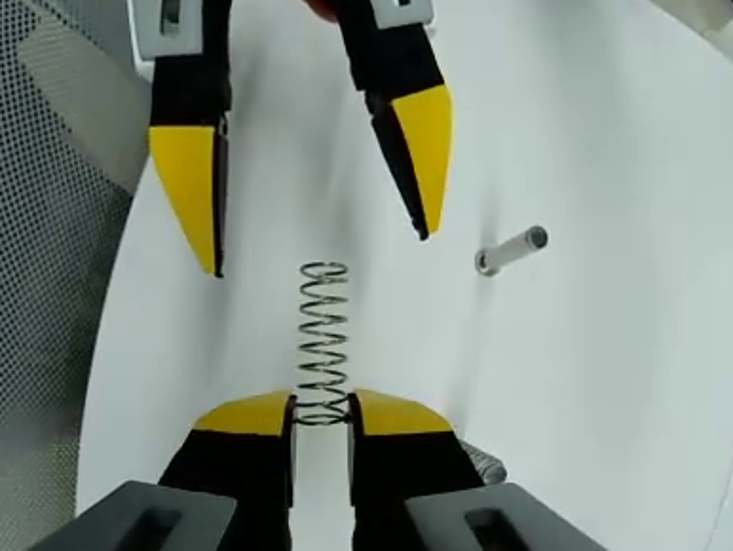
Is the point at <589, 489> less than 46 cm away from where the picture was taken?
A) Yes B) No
A
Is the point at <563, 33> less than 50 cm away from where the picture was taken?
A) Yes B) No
A
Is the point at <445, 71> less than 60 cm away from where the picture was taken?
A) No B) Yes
B
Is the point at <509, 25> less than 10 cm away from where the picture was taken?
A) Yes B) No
B
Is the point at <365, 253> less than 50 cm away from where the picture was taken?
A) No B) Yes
B
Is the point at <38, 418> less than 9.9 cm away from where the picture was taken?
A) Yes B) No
B
